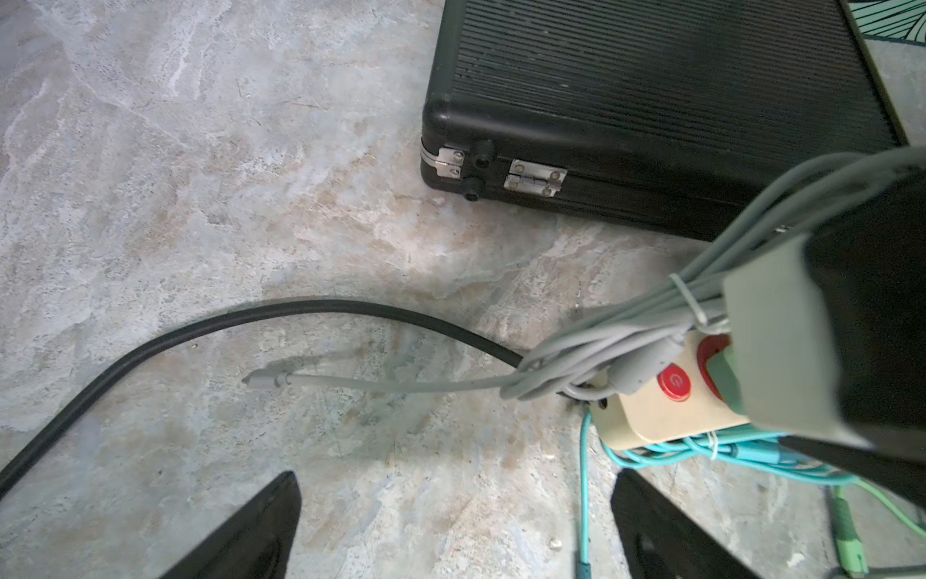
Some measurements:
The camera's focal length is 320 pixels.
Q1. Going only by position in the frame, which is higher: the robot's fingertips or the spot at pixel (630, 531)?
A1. the robot's fingertips

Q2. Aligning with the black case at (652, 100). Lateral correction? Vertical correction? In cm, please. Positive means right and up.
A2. [11.3, 9.8]

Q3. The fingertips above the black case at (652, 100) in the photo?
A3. no

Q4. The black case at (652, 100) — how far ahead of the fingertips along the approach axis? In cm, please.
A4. 15.2

